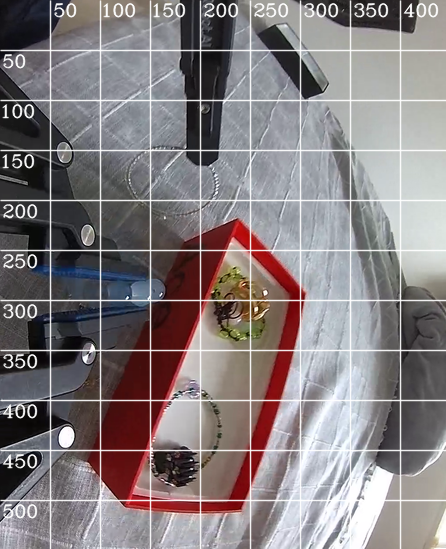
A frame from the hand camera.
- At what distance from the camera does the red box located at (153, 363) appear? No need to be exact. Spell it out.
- one hundred thirty-eight millimetres
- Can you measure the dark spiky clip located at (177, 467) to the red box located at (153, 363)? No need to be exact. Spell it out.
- fifty-nine millimetres
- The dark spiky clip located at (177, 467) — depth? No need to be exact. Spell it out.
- one hundred sixteen millimetres
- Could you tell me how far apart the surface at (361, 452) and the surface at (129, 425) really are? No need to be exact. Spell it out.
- five hundred sixty-four millimetres
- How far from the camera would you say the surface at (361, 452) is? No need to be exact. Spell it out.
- four hundred thirty-nine millimetres
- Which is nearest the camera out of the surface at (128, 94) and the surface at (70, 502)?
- the surface at (70, 502)
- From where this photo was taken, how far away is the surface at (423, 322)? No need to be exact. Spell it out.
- six hundred thirty-five millimetres
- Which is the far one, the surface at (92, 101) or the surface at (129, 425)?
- the surface at (92, 101)
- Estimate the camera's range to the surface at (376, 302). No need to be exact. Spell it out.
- five hundred thirty millimetres
